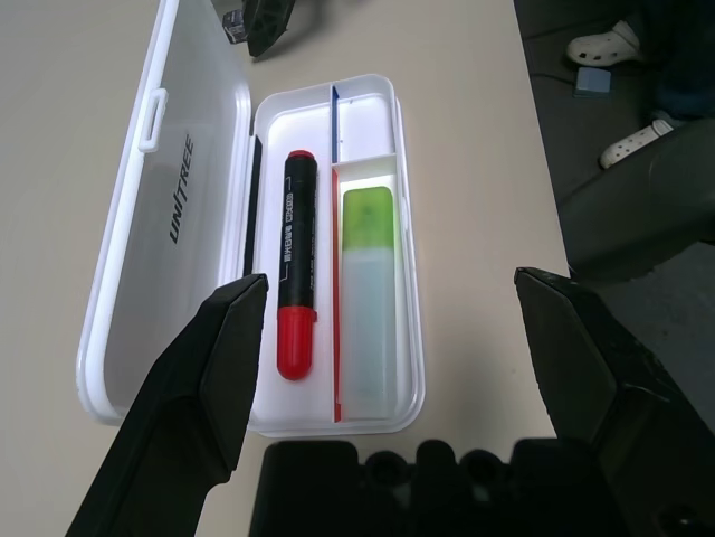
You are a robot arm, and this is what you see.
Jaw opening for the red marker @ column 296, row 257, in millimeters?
It measures about 17 millimeters.

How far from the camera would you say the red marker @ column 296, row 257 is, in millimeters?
That's 224 millimeters.

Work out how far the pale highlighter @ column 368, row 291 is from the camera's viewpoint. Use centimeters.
21.8 centimeters.

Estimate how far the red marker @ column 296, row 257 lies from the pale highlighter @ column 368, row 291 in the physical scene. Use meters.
Estimated: 0.040 meters.

